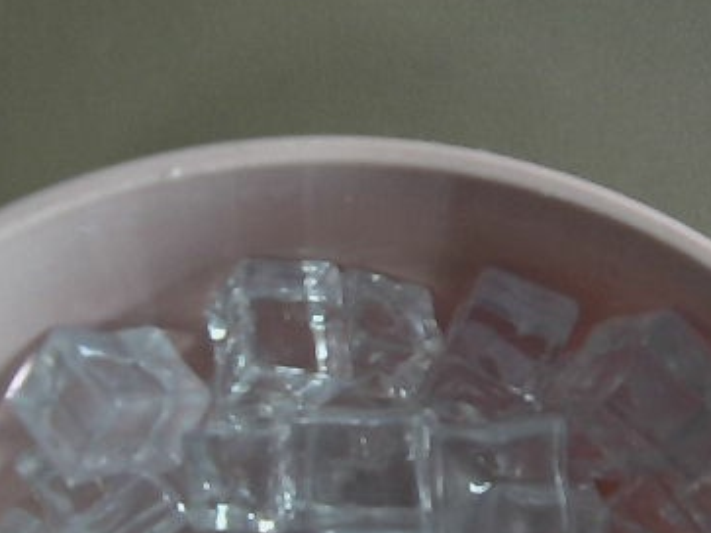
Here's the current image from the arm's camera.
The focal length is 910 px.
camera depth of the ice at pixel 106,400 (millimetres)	158
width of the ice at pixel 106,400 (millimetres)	28
